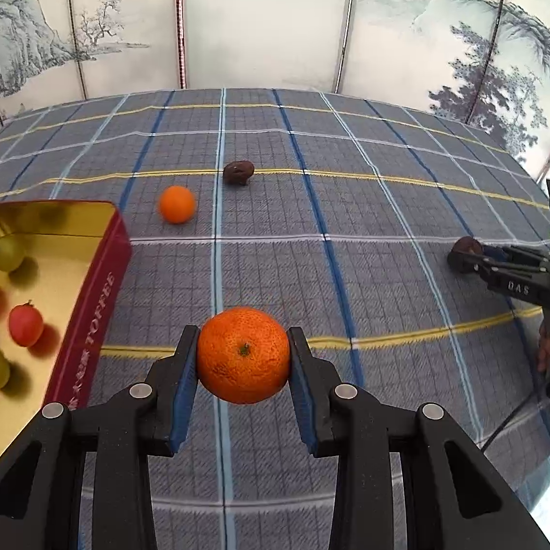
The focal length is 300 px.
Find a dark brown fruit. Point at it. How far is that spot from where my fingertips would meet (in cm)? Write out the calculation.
Where the fingertips would meet: at (240, 333), depth ≈ 13.1 cm
Dark brown fruit: at (238, 172), depth ≈ 30.7 cm
Ahead = object depth − fingertip depth = 30.7 − 13.1 = 17.6 cm
Right of the fingertips ≈ -0.2 cm
Down from the fingertips ≈ -12.4 cm
Distance = √(ahead² + right² + down²) = √(17.6² + (-0.2)² + (-12.4)²) = 21.5 cm
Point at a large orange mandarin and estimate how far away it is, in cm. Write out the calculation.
Position in the image: (241, 344)
Opposite edges: (196, 355), (289, 355)
Size in pixels = 289 − 196 = 93 px
Physical size ≈ 3.1 cm
Depth = focal length × physical size / size in pixels = 300 × 3.1 / 93 = 10.0 cm
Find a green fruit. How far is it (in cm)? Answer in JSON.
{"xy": [7, 253], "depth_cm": 22.0}
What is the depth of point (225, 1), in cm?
60.9
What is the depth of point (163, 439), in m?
0.059
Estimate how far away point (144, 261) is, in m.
0.255
